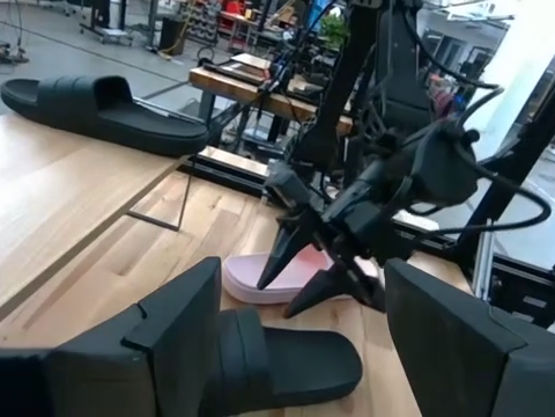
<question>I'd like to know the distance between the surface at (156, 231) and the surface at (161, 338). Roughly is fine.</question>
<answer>54 cm.</answer>
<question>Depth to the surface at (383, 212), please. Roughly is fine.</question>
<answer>35 cm.</answer>
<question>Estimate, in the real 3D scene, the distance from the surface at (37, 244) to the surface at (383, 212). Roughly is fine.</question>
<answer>28 cm.</answer>
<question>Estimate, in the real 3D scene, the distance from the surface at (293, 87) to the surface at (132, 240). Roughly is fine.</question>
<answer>147 cm.</answer>
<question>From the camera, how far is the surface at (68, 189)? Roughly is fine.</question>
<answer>34 cm.</answer>
